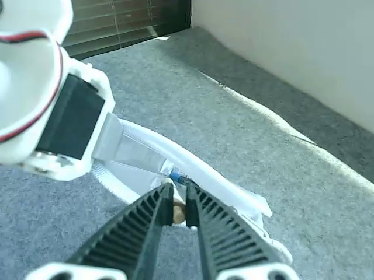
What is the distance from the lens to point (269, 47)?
1.696 feet

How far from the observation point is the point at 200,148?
1.295 ft

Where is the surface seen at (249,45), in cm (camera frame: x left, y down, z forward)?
(-11.8, -19.9, 55.6)

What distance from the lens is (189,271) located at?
0.277m

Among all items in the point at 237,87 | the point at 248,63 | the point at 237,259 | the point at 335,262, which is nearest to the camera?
the point at 237,259

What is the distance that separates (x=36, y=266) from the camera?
28.0 cm

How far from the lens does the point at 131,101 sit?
47.1 cm

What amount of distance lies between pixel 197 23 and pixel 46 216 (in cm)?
55.2

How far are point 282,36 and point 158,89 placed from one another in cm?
24.7

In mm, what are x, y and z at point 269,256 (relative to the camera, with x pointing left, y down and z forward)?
(-23, 36, 82)

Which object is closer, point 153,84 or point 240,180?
point 240,180

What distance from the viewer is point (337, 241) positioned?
0.299 m

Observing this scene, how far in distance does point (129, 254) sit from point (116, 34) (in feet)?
2.070

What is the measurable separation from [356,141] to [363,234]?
0.519 ft

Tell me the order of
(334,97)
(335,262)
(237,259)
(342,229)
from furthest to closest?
(334,97)
(342,229)
(335,262)
(237,259)

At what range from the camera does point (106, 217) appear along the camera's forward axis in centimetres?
31.8

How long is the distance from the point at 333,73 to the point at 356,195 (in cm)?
20.6

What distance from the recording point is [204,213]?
108 mm

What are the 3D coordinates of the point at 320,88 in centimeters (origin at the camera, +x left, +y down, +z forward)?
(-22.3, -9.2, 46.5)

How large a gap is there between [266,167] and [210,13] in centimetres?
41.5

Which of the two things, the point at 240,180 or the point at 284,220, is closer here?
the point at 284,220

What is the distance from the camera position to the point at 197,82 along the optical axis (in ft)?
1.679
